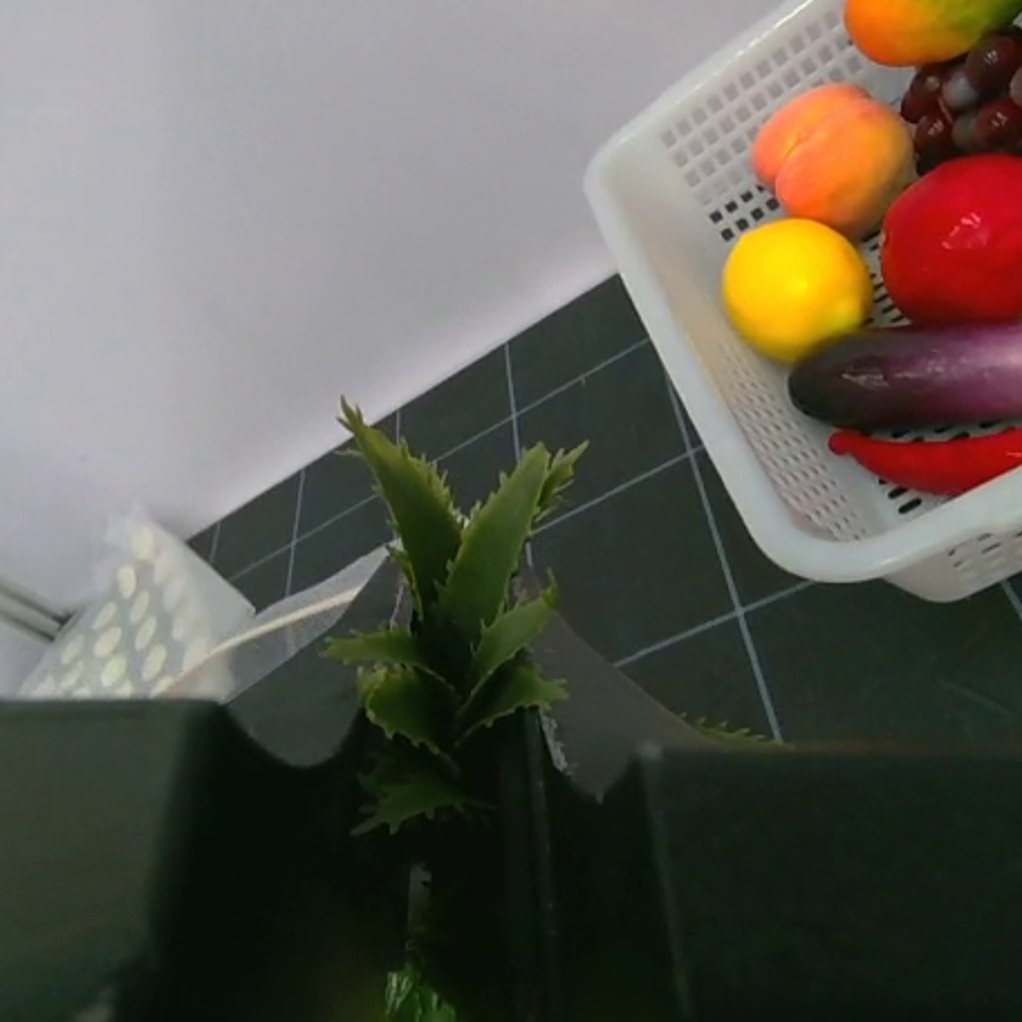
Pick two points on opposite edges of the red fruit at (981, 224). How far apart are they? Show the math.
Physical size ≈ 6.9 cm
Edge pixels: (981, 155), (981, 321)
Apparent size = 321 − 155 = 166 px
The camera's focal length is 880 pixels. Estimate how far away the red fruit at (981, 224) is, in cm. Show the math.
Depth = focal length × physical size ÷ apparent size = 880 × 6.9 ÷ 166 = 36.6 cm
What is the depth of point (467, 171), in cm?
58.5
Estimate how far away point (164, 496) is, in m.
0.793
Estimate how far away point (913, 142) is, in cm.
43.9
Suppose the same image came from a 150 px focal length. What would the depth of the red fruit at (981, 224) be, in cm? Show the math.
Depth = focal length × physical size ÷ apparent size = 150 × 6.9 ÷ 166 = 6.2 cm
